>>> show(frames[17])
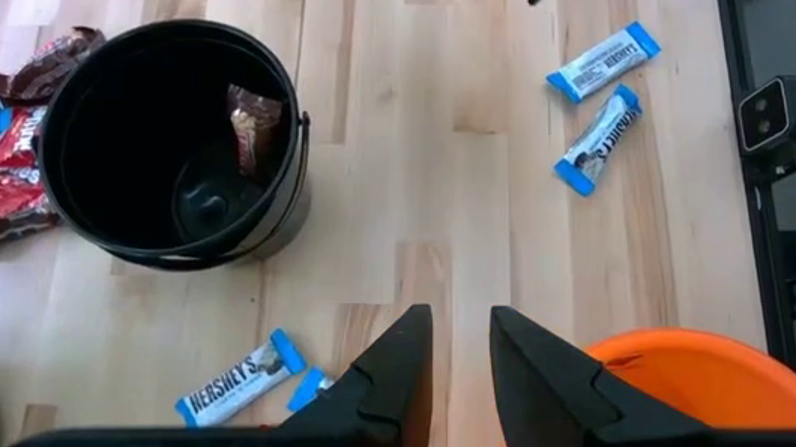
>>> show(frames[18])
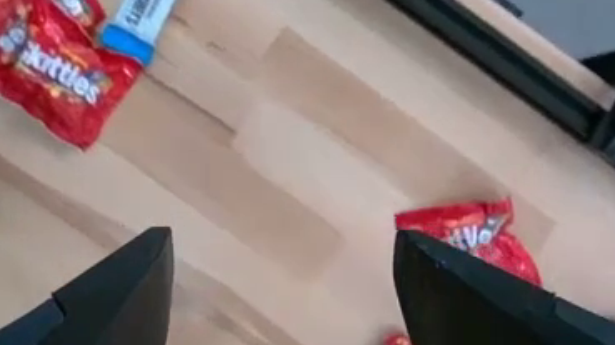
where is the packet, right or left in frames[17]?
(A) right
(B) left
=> (A) right
